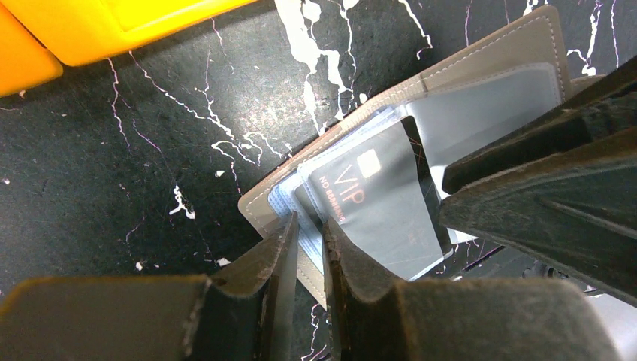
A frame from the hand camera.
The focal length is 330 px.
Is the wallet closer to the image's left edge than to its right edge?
no
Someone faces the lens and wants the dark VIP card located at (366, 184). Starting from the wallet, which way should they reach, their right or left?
right
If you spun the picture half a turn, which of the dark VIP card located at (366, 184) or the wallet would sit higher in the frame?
the dark VIP card
